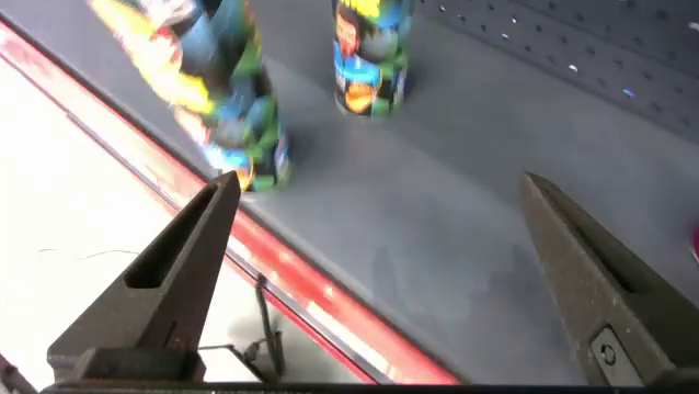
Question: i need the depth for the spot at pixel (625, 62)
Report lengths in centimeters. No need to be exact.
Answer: Its depth is about 31 centimeters.

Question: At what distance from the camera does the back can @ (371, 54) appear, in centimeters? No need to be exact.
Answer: It's 27 centimeters away.

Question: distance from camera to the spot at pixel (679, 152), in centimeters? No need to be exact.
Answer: Roughly 31 centimeters.

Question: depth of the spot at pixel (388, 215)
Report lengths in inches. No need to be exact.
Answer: 11 inches.

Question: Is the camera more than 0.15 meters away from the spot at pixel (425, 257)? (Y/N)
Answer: Y

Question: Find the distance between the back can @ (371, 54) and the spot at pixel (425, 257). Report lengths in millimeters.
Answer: Looks like 158 millimeters.

